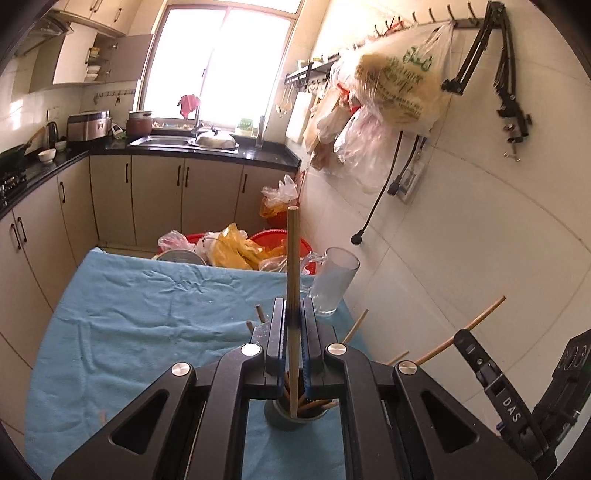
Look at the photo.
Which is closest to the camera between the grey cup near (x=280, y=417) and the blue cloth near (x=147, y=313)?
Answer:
Going with the grey cup.
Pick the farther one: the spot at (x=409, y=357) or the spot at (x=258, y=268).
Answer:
The more distant is the spot at (x=258, y=268).
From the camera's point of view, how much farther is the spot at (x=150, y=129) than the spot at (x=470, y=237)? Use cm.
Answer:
by 97.2 cm
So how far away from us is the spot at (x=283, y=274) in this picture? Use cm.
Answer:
The spot at (x=283, y=274) sits about 61.2 cm away.
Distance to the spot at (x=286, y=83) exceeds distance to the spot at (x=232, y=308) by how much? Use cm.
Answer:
by 96.9 cm
